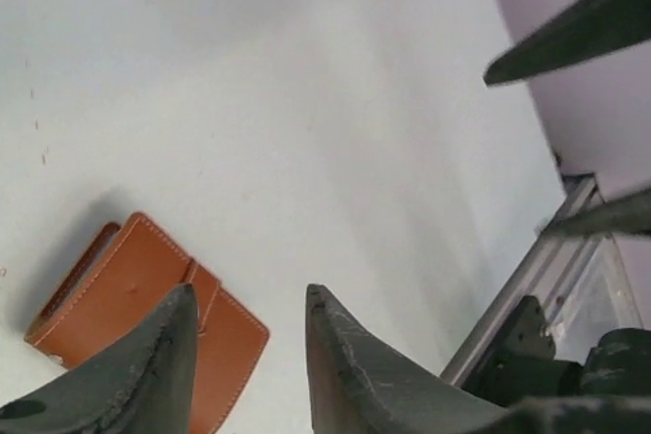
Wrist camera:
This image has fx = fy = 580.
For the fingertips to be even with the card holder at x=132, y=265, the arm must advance 7.9 cm.
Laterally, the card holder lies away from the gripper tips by 5.7 cm to the left.
